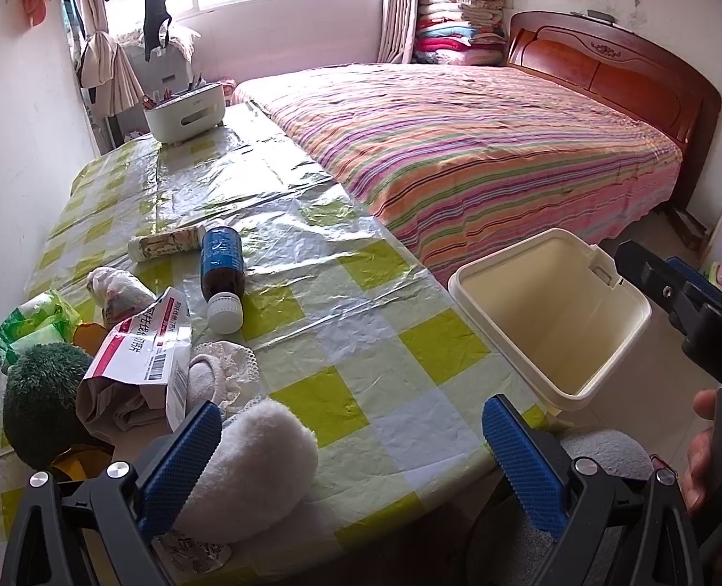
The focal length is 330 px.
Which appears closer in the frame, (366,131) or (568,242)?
(568,242)

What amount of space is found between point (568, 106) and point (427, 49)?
1756 mm

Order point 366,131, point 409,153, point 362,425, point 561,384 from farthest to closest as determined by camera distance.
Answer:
point 366,131 > point 409,153 > point 561,384 > point 362,425

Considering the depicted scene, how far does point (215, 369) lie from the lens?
0.642 ft

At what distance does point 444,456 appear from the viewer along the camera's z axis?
7.56 inches

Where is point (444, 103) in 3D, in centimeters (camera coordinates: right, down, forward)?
(23.5, -52.8, 78.0)

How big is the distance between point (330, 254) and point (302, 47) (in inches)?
111.03

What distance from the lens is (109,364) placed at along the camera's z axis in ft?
0.470

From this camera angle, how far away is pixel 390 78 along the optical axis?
1090 millimetres

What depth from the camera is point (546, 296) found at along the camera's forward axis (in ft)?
1.312

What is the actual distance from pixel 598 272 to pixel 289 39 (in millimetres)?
2890

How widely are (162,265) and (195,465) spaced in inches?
12.97

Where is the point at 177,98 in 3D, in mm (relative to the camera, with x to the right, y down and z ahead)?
(-462, -507, 633)

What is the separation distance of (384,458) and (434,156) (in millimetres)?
464

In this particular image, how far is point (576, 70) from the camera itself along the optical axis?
145.6 cm

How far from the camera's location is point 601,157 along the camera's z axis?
673mm

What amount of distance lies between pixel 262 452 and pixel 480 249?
548 millimetres

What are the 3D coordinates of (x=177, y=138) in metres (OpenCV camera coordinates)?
(-0.450, -0.390, 0.656)

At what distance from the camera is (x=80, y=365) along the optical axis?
0.523ft

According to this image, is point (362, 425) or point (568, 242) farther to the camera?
point (568, 242)

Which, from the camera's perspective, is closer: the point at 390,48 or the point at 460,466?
the point at 460,466

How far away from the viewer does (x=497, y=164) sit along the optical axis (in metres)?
0.516

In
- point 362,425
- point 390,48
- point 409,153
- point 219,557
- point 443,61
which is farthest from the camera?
point 390,48
